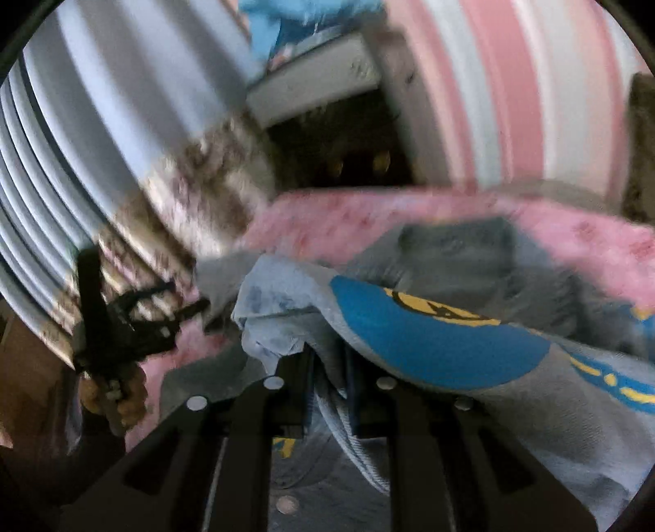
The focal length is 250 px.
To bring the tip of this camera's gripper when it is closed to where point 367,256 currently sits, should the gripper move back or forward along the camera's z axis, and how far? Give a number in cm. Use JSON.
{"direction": "forward", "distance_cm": 11.3}

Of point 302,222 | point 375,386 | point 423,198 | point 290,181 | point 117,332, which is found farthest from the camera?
point 290,181

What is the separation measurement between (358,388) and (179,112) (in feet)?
2.45

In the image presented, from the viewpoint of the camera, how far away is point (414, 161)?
47.3 cm

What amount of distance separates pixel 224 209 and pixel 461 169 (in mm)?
738

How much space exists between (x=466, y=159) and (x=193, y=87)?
0.85 metres

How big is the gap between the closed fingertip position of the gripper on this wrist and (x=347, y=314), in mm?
47

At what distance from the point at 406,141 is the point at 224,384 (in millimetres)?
512

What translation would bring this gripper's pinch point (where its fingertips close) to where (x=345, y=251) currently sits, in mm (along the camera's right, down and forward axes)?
(23, -63, 220)

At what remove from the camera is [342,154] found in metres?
0.57

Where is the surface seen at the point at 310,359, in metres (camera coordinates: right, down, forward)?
(-0.006, 0.034, 0.090)

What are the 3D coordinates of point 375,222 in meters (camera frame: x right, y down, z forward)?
(0.070, -0.069, 0.364)

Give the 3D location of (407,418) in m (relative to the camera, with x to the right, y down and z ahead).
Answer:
(0.021, 0.040, 0.057)

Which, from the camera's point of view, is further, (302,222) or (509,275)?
(302,222)

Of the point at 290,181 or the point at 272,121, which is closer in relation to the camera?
the point at 272,121

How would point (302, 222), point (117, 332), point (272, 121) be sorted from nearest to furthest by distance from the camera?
point (117, 332), point (302, 222), point (272, 121)

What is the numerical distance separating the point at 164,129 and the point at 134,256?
1.073 ft

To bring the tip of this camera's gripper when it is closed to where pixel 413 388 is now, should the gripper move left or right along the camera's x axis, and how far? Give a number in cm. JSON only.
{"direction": "right", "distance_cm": 2.6}

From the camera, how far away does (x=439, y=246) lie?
0.860 ft

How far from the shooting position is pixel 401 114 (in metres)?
0.41

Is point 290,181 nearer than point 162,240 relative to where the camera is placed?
No

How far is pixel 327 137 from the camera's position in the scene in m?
0.51

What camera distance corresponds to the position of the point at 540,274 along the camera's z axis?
168mm

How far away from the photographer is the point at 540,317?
154 mm

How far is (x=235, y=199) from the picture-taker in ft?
2.22

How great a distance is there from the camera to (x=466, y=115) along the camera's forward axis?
1.773ft

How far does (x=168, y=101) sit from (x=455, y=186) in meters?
0.94
